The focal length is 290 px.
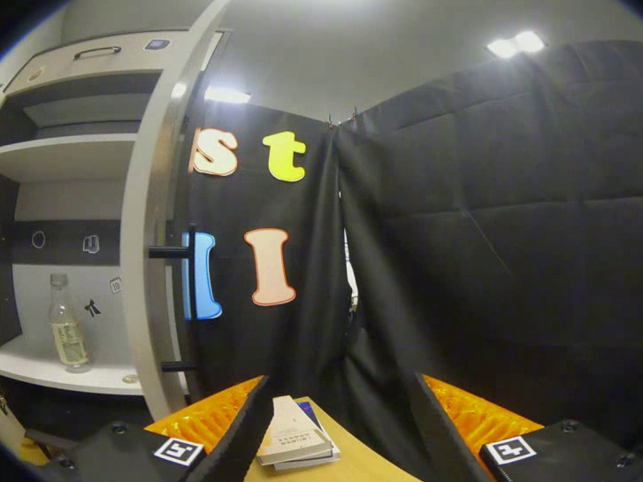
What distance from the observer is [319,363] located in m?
1.087

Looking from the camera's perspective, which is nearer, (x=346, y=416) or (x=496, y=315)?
(x=496, y=315)

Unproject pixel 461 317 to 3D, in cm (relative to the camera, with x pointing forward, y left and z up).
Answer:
(69.6, -39.3, -24.3)

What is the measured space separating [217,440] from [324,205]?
3.874 feet

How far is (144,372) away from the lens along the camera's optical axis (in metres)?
0.145

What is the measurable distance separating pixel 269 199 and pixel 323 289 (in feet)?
1.550

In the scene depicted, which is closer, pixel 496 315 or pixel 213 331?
pixel 496 315

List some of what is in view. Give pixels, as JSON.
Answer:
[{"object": "bottle", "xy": [65, 335]}]

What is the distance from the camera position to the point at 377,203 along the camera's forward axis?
3.321 feet

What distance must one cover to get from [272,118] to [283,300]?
0.918 m

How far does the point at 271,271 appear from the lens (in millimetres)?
1047

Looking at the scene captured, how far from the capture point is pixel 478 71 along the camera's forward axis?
65.6cm

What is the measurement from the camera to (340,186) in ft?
4.116

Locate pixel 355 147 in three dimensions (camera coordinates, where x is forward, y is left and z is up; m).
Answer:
(1.172, -0.141, 0.470)

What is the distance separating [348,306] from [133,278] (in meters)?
1.109

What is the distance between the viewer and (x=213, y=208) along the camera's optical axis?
951 mm

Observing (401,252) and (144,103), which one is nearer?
(144,103)

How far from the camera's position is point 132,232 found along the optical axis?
0.487 feet
